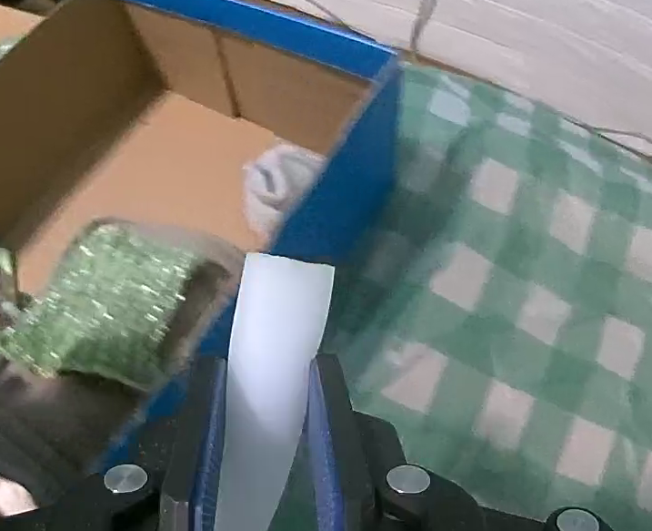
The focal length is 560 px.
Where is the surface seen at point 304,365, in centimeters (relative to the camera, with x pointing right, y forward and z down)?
(-0.5, 12.5, 2.2)

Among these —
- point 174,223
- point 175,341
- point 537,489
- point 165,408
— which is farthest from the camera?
point 174,223

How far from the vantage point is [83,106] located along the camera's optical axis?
1.226ft

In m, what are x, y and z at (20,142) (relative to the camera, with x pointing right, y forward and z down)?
(-0.208, 0.338, -0.083)

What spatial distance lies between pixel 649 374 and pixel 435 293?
153mm

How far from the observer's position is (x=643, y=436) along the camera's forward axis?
0.293 meters

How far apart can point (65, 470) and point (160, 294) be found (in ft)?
0.321

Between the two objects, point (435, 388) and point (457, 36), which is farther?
point (457, 36)

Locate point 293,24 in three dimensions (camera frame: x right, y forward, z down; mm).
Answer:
(-16, 283, -129)

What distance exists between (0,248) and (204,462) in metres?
0.336

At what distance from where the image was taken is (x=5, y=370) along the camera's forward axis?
218 millimetres

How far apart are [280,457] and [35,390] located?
0.485ft

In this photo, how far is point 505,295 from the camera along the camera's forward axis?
0.322 meters

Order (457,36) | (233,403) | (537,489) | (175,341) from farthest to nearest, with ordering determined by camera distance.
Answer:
(457,36), (537,489), (175,341), (233,403)

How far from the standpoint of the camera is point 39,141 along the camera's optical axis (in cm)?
35.3

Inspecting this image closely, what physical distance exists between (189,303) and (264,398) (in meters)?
0.164

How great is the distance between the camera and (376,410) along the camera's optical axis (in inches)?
11.26

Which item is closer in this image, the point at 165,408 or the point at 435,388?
the point at 165,408

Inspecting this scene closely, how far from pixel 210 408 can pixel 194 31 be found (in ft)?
0.994

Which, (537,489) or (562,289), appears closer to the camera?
(537,489)

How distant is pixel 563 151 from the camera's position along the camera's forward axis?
1.175ft

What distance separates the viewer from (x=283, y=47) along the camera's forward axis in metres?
0.304

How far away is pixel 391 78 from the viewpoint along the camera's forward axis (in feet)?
0.868
